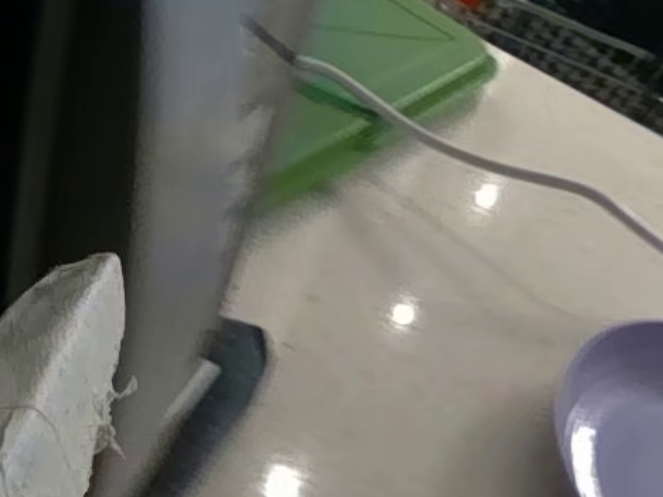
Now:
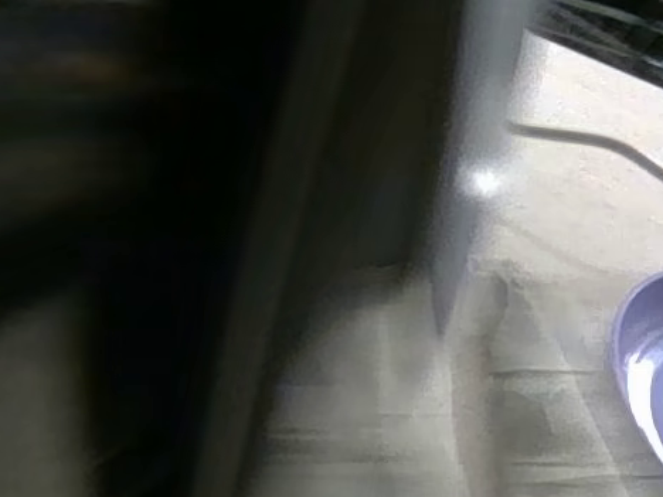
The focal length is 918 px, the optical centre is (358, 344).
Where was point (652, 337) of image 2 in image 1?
[604, 384]
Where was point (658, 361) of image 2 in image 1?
[606, 408]
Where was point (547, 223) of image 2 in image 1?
[519, 261]
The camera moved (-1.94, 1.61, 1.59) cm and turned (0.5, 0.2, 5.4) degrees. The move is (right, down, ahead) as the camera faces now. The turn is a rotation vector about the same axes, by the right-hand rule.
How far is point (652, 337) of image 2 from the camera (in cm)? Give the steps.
Same point in image 1: (604, 384)
Lens distortion: small
Corrected for the turn = (604, 384) rotated by (-0.5, -0.2, -5.4) degrees = (604, 369)
Parallax in x = 604 - 652 = -48 px
Pixels from centre = 604 - 358 = 246 px
Depth = (focal length × move right - pixels from centre × move ahead) / parallax = (918 × (-1.94) - 246 × 1.59) / (-48) = (-1780.92 - 391.14) / (-48) = -2172.06 / (-48) = 45.3 cm
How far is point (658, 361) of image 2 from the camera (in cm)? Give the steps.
Same point in image 1: (606, 408)
Lens distortion: small
Corrected for the turn = (606, 408) rotated by (-0.5, -0.2, -5.4) degrees = (608, 393)
Parallax in x = 608 - 658 = -50 px
Pixels from centre = 608 - 358 = 250 px
Depth = (focal length × move right - pixels from centre × move ahead) / parallax = (918 × (-1.94) - 250 × 1.59) / (-50) = (-1780.92 - 397.5) / (-50) = -2178.42 / (-50) = 43.6 cm
